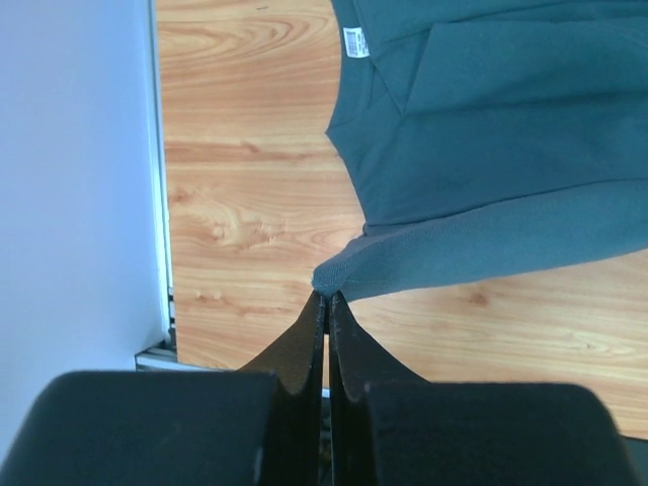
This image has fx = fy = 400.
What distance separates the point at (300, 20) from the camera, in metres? 0.378 m
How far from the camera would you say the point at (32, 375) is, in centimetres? 37.9 cm
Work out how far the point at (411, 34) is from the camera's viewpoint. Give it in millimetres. 341 mm
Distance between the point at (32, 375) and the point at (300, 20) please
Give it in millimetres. 430 mm
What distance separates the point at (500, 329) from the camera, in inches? 14.6 in
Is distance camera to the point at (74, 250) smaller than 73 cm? Yes
